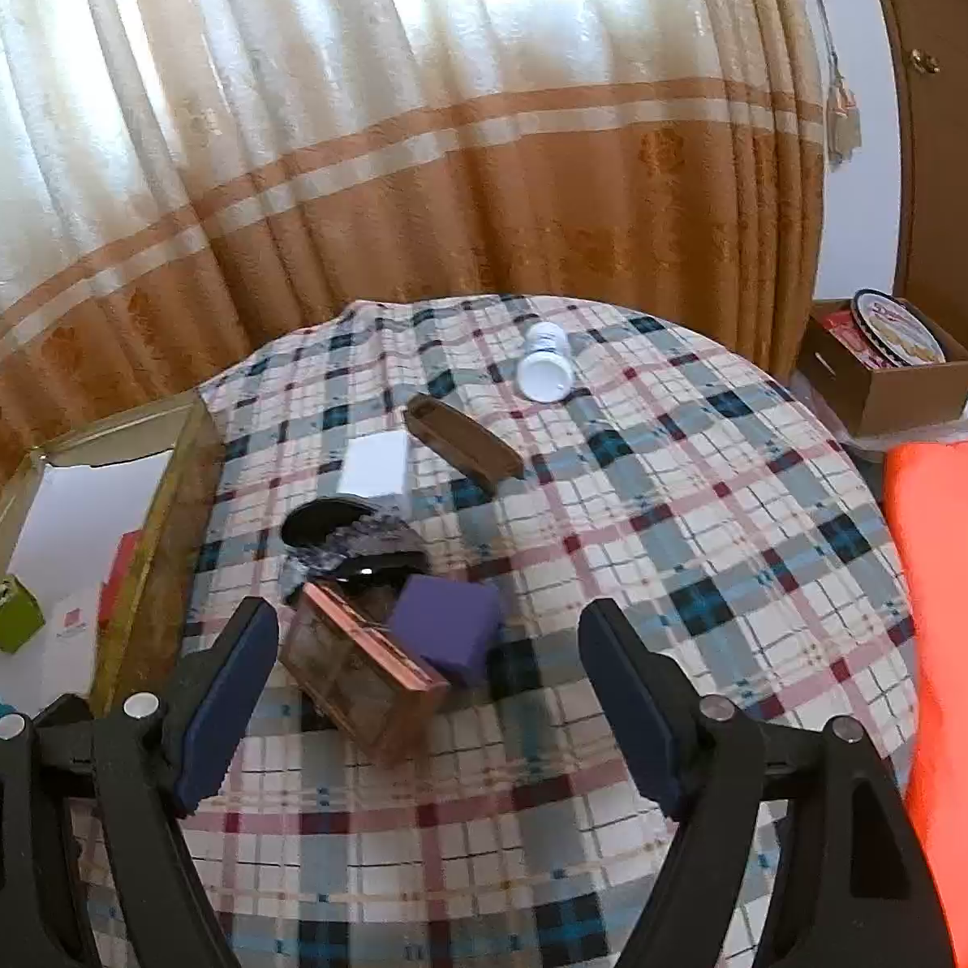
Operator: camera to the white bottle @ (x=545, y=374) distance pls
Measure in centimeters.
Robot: 29.2 centimeters or so.
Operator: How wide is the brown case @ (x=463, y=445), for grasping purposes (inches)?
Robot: About 1.1 inches across.
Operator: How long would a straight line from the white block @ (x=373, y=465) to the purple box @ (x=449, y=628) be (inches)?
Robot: It comes to 4.4 inches.
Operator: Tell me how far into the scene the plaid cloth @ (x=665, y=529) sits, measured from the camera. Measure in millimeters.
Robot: The plaid cloth @ (x=665, y=529) sits about 208 millimeters away.
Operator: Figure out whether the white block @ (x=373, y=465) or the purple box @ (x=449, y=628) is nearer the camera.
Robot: The purple box is nearer.
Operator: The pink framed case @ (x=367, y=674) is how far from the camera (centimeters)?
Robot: It's 16.7 centimeters away.
